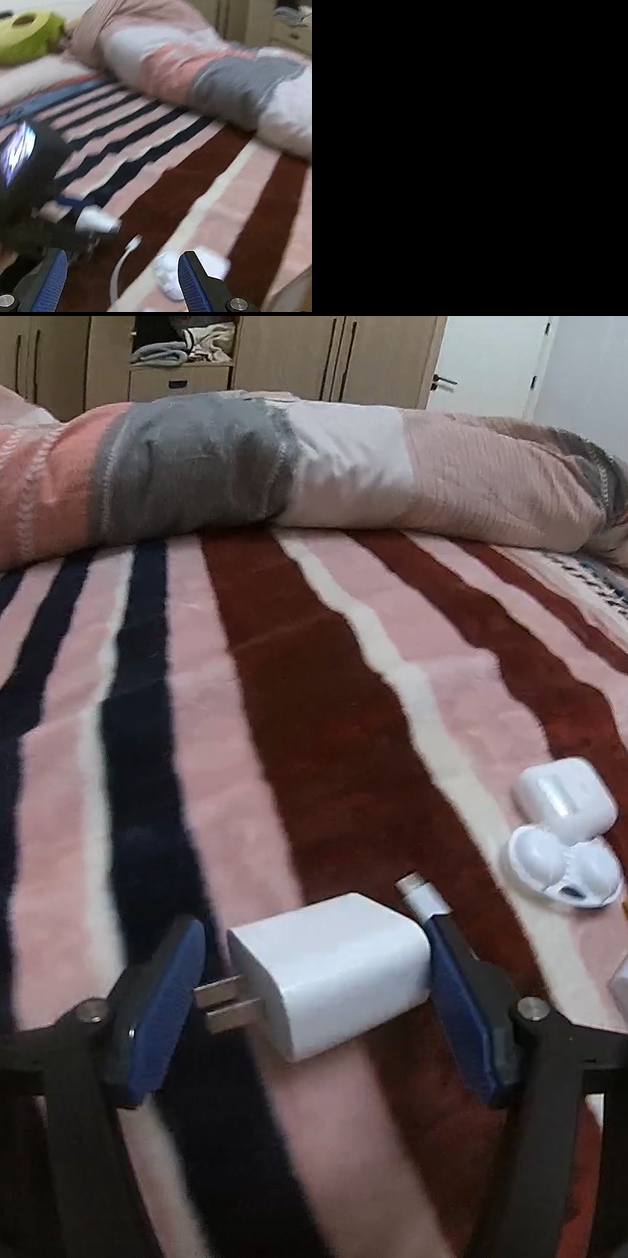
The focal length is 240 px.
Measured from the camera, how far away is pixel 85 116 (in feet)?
1.846

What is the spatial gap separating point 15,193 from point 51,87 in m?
0.601

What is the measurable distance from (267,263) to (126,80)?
596mm

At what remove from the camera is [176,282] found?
9.68 inches

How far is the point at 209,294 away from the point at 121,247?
226mm

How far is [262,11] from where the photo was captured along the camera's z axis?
1441mm

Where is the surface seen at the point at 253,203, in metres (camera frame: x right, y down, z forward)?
(0.157, 0.069, 0.362)

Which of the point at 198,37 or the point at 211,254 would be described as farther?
the point at 198,37

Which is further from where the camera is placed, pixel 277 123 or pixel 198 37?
pixel 198 37

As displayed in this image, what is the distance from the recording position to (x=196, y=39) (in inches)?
34.03

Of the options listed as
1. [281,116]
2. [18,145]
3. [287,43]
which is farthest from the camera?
[287,43]

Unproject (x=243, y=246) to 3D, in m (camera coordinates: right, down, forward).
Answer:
(0.119, 0.114, 0.295)

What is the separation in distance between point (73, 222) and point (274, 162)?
410mm

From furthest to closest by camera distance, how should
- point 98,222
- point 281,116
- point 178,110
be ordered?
point 178,110, point 281,116, point 98,222

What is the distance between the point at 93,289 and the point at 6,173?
0.538 feet

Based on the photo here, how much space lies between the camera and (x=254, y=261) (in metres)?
0.277

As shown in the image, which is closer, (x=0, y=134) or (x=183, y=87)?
(x=0, y=134)

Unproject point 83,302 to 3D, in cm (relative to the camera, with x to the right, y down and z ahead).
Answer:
(-7.6, 16.0, 22.4)

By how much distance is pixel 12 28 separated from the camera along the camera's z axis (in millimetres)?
637

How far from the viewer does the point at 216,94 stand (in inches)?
21.53

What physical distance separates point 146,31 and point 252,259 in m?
0.677

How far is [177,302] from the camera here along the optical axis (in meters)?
0.236

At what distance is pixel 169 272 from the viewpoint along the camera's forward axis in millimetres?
256
